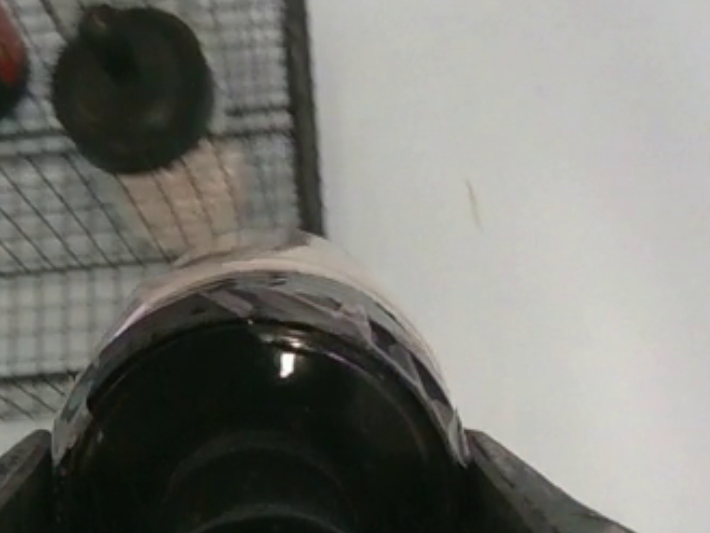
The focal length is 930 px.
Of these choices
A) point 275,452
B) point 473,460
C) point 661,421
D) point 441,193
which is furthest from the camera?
point 441,193

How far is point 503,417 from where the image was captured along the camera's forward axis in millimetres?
446

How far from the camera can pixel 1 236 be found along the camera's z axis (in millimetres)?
481

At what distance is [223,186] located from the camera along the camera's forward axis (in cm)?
41.6

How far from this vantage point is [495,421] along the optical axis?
0.45 meters

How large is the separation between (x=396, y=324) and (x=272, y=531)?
0.165 ft

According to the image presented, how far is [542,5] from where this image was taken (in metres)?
0.52

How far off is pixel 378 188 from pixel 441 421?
1.200 feet

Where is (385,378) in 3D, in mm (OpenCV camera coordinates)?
(4, 15, 120)

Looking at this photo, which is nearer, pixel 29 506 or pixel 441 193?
pixel 29 506

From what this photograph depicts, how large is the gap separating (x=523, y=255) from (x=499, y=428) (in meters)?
0.09

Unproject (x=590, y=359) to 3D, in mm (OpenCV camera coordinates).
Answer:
(112, 45, 455)

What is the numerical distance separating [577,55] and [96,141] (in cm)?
27.6

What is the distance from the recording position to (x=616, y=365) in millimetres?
454

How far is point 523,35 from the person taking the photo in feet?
1.70

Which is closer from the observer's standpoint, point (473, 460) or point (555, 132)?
point (473, 460)

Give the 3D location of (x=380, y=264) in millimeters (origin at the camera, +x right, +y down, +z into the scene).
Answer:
(12, 0, 474)

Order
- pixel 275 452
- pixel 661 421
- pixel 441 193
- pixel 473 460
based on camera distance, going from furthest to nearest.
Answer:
pixel 441 193 > pixel 661 421 > pixel 473 460 > pixel 275 452

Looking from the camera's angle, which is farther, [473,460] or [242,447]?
[473,460]

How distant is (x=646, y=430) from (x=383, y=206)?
6.60 inches

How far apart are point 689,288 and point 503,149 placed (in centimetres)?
11.4

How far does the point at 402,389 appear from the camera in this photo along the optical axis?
0.12m

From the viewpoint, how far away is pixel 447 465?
126mm
